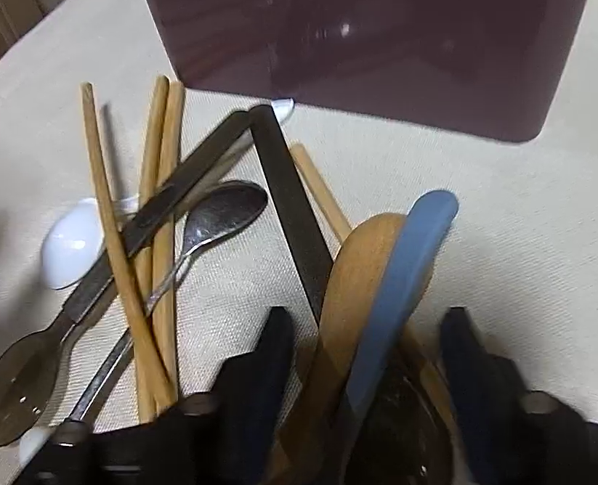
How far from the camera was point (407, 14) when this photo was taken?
0.438 ft

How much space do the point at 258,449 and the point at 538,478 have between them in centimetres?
5.1

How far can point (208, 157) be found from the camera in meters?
0.170

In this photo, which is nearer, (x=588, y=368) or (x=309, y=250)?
(x=588, y=368)

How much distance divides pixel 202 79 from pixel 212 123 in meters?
0.026

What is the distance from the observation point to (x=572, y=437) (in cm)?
6.4

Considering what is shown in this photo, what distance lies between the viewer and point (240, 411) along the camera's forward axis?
86 mm

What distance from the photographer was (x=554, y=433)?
0.215ft

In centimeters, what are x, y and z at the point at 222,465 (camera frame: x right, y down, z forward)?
(-1.5, 4.0, 7.4)

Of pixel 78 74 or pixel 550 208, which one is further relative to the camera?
pixel 78 74

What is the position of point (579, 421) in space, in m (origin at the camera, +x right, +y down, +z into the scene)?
(0.050, 0.035, 0.067)

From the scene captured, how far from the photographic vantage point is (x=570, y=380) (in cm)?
11.4

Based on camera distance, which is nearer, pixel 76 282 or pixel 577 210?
pixel 577 210

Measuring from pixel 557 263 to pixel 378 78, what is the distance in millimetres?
97

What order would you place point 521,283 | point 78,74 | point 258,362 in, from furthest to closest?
1. point 78,74
2. point 521,283
3. point 258,362

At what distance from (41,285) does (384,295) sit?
0.139m

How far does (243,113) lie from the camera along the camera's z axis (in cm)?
17.9

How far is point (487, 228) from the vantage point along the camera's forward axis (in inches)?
5.74

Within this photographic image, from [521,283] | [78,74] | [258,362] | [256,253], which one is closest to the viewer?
[258,362]

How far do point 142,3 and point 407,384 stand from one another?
0.297 metres

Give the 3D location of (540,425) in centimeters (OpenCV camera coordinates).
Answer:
(4.3, 3.5, 6.9)

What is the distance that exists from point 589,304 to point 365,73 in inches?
4.70

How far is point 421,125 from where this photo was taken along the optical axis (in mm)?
173
